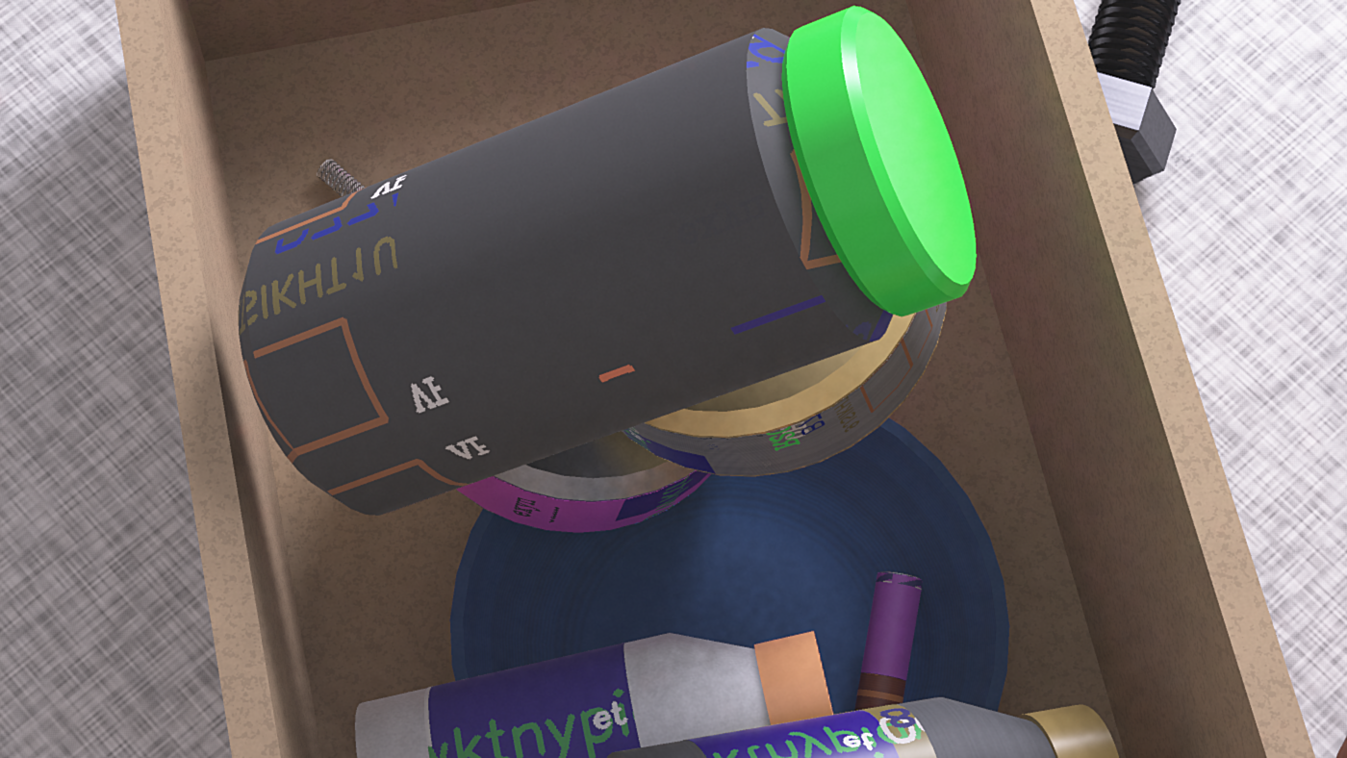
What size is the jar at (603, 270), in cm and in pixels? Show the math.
True span ≈ 14.4 cm
Edge pixels: (259, 408), (947, 133)
Span in the image = sqrt((947 - 259)^2 + (408 - 133)^2) = 741 px
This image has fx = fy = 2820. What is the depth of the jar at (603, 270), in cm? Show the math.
Depth = focal length * true span / span in the image = 2820 * 14.4 / 741 = 54.8 cm
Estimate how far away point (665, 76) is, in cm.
53.2
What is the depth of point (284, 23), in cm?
72.3
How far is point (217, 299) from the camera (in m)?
0.607
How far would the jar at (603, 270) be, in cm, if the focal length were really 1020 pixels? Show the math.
Depth = focal length * true span / span in the image = 1020 * 14.4 / 741 = 19.8 cm
